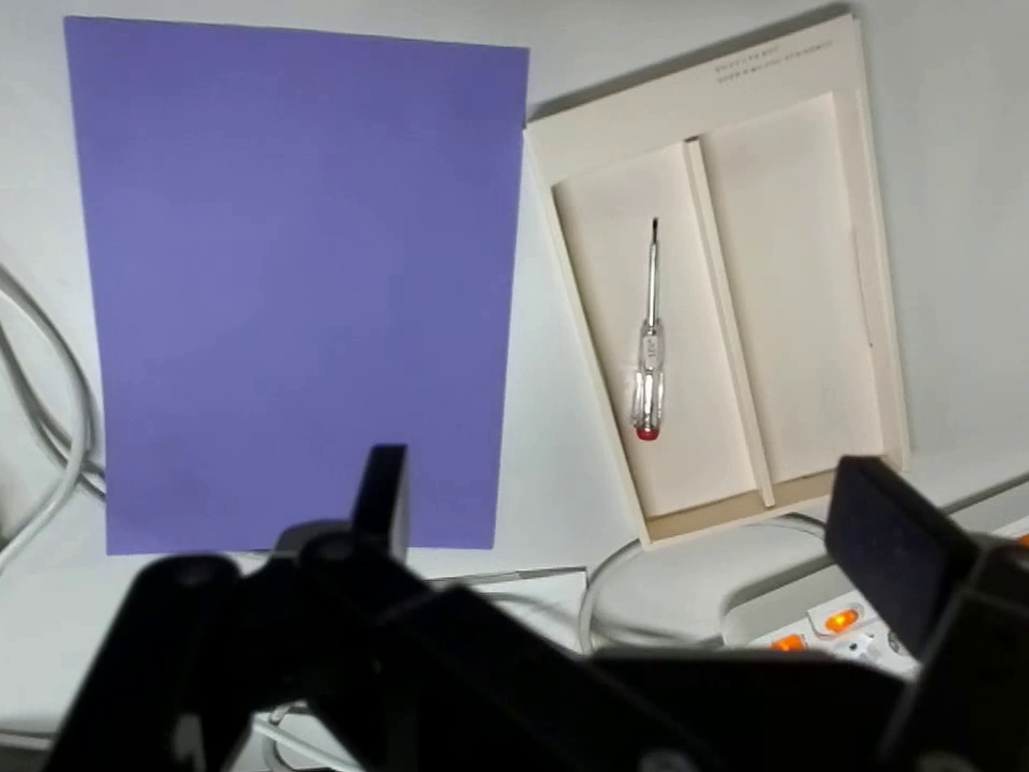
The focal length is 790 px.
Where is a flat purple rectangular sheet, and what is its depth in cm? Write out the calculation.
Position in the image: (301, 280)
Edge pixels: (91, 286), (511, 286)
Size in pixels = 511 - 91 = 420 px
True size ~ 25.9 cm
Distance = focal length * true size / size in pixels = 790 * 25.9 / 420 = 48.7 cm
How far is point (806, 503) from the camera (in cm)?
52.7
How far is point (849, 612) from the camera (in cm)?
53.7
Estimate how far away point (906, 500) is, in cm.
13.5
